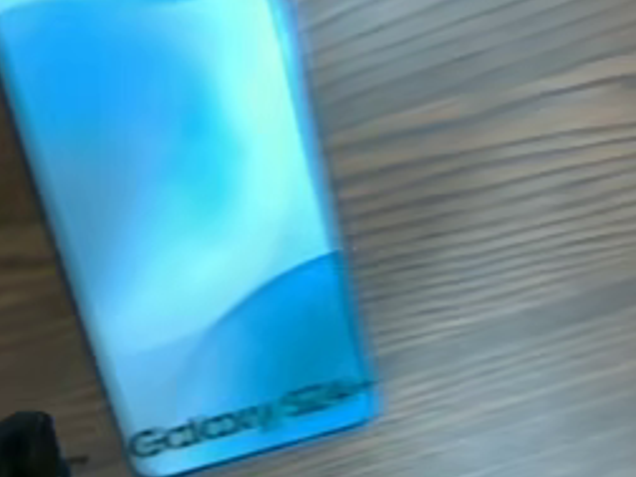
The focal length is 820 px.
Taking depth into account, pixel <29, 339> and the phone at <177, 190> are 2.5 in apart.
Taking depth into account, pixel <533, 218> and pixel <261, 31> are 4.0 in apart.
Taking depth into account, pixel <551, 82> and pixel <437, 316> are 3.2 in apart.
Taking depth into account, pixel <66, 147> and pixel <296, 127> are 2.4 in apart.
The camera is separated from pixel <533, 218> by 9.9 in.
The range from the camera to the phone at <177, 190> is 9.2 in.
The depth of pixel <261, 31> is 8.8 in.
